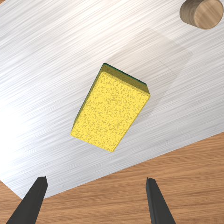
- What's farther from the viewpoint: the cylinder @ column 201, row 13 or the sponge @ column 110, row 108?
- The sponge lies farther out.
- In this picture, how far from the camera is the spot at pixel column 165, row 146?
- Somewhere near 0.281 m.
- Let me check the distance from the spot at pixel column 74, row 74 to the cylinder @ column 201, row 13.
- I get 0.139 m.
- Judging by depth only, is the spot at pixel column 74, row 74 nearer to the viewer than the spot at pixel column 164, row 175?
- yes
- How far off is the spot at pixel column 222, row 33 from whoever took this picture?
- It's 0.207 m away.
